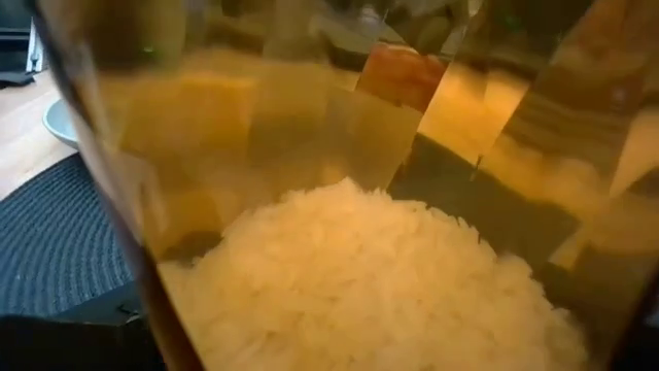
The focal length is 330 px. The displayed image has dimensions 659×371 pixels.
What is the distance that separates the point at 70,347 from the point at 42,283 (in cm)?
17.3

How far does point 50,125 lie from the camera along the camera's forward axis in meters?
0.277

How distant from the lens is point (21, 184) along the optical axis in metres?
0.245

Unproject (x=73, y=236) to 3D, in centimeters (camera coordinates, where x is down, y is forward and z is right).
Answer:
(3.0, 20.4, -15.5)

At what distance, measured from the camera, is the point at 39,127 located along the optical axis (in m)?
0.329

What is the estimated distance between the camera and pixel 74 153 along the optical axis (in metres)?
0.292

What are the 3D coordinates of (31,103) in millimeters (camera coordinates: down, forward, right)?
(-95, 377, -335)

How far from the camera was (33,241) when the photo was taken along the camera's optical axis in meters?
0.198

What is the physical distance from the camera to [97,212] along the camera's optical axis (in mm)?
223

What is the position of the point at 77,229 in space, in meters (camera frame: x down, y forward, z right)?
(0.026, 0.209, -0.157)

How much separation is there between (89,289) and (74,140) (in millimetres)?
163

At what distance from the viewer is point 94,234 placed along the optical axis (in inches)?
8.14

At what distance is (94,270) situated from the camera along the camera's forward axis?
18.4 centimetres

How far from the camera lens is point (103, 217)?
22.0 centimetres
